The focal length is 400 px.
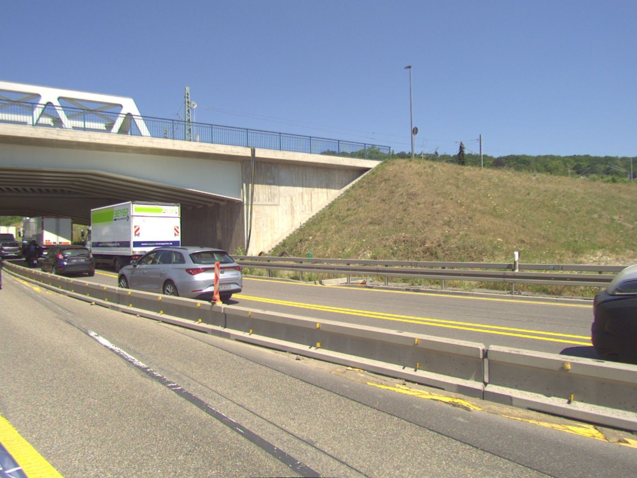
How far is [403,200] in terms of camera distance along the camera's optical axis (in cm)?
2453

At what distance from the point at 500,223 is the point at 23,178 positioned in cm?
2911

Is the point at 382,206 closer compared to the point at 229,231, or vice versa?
the point at 382,206

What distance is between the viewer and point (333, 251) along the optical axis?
22.7 metres

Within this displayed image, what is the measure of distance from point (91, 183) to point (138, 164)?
465 centimetres

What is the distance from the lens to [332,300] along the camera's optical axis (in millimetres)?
10723

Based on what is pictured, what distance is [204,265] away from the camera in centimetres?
886

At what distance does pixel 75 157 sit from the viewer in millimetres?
22877

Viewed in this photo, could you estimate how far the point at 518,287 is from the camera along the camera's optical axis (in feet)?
44.5

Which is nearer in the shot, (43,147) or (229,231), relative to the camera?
(43,147)

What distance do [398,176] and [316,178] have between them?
6.25 m

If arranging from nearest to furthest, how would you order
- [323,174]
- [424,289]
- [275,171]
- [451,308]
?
1. [451,308]
2. [424,289]
3. [275,171]
4. [323,174]

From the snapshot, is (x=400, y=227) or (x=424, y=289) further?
(x=400, y=227)

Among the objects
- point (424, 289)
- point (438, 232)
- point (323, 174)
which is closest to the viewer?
point (424, 289)

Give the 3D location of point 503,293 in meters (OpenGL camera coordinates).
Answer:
(5.63, -1.62, -12.49)

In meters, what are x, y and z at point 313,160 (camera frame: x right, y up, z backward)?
(-0.42, 5.62, -29.27)

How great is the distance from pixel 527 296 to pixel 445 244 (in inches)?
308

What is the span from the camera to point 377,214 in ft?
79.9

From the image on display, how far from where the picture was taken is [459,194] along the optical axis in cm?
2554

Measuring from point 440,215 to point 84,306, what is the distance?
1768cm

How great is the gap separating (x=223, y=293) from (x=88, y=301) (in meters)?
4.07

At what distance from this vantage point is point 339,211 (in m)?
26.6

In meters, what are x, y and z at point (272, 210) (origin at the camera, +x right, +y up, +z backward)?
(-3.32, 2.04, -28.58)
